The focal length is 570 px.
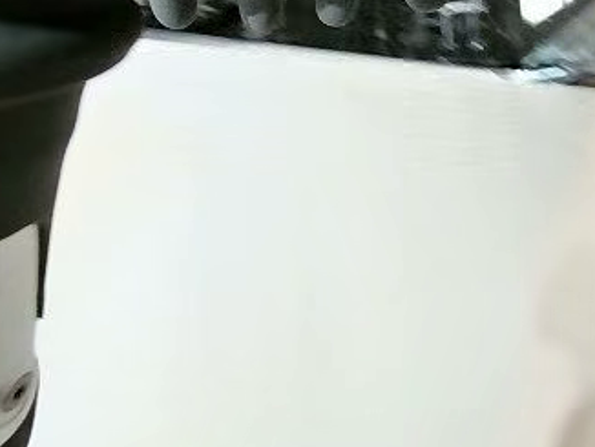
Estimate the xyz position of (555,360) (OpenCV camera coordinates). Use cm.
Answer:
(22.6, 11.9, 53.9)

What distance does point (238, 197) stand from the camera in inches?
14.89

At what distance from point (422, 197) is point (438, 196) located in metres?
0.017

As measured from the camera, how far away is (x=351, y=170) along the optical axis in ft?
1.375

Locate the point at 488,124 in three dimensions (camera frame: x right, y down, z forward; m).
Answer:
(0.161, -0.084, 0.495)

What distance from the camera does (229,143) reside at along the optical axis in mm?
377

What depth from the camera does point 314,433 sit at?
1.313ft

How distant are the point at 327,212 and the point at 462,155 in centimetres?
14.0

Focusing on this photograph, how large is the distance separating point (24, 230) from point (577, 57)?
57.6cm

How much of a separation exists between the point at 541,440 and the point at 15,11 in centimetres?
56.2

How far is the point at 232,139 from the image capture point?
1.240 feet

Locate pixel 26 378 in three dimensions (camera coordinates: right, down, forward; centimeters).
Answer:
(-3.9, 2.2, 8.2)

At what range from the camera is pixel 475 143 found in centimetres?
48.6

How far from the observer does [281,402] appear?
38.9 centimetres

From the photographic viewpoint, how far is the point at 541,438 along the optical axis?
0.523 meters

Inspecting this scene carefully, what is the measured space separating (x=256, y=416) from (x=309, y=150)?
0.180 meters

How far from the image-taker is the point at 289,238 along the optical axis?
39.4cm

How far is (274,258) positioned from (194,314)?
6.5 centimetres
